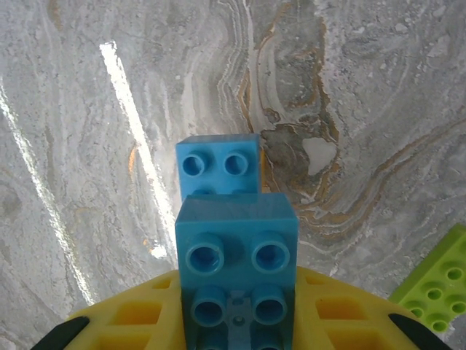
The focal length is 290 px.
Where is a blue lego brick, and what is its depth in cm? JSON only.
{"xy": [217, 164], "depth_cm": 10.4}
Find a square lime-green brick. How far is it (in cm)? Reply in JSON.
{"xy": [432, 292], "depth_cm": 16.4}
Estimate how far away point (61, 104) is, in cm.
17.3
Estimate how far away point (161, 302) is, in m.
0.071
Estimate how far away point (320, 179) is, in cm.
16.4
